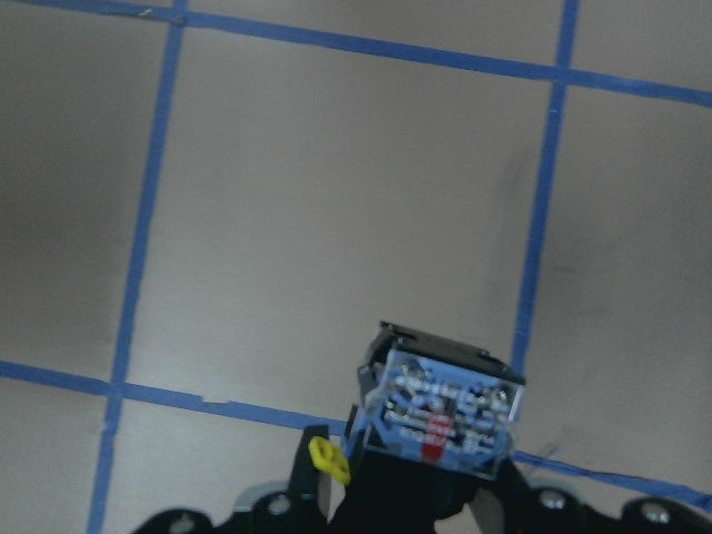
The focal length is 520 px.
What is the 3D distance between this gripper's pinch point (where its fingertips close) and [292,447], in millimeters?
177

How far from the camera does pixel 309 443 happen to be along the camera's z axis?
5.72 inches

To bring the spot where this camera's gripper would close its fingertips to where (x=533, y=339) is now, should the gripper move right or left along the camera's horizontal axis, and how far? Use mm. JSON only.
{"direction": "right", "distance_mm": 96}

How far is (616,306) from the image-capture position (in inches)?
12.52

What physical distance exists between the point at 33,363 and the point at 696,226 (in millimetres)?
421

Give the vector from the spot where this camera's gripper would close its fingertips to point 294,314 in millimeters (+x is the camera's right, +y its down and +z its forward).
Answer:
(-52, -30, 161)

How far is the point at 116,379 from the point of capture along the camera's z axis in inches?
12.68

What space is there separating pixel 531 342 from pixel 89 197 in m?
0.290

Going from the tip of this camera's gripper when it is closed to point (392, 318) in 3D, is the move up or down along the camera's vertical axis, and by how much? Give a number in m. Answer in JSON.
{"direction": "up", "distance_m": 0.027}

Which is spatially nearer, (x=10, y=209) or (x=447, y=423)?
(x=447, y=423)

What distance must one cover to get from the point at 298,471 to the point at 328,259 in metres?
0.201

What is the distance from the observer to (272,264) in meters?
0.322

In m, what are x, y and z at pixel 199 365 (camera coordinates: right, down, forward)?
(-0.098, 0.060, 0.322)

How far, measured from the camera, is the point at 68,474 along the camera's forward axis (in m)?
0.322

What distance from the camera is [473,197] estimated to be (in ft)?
1.050

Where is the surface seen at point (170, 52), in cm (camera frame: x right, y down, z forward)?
(-11.7, -13.6, 32.4)

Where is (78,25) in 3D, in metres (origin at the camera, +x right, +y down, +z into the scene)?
(-0.176, -0.154, 0.325)

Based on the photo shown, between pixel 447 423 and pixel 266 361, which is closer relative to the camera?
pixel 447 423

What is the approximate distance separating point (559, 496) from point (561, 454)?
0.755 ft

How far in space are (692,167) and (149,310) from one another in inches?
13.72

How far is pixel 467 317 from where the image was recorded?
1.048 ft

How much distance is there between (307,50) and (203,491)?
28.2 centimetres

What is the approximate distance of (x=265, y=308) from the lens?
1.054ft

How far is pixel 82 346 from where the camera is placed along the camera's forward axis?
0.322m

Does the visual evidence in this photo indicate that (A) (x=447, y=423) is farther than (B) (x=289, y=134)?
No
